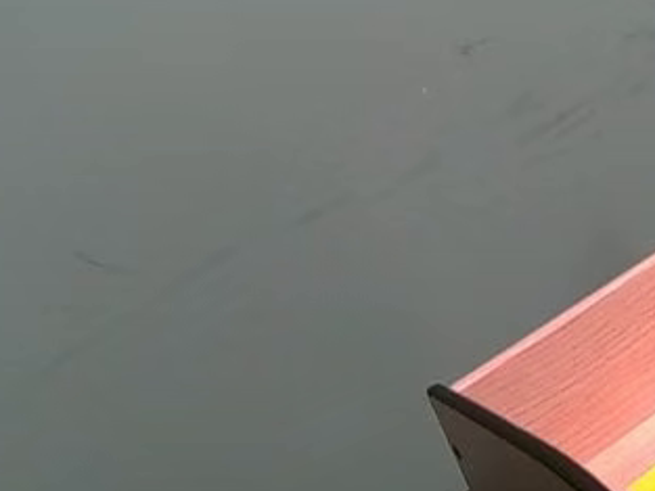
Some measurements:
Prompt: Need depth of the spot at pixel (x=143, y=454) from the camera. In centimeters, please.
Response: 41.8 cm.

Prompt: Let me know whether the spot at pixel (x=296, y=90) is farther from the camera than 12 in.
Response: Yes.

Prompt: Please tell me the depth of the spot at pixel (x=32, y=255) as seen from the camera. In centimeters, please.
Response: 38.4 cm.

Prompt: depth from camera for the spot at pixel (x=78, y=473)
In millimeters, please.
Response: 411 mm.

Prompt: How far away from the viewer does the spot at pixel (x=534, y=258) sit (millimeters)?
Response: 452 mm.

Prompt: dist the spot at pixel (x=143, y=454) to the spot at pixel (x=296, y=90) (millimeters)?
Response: 192 mm.

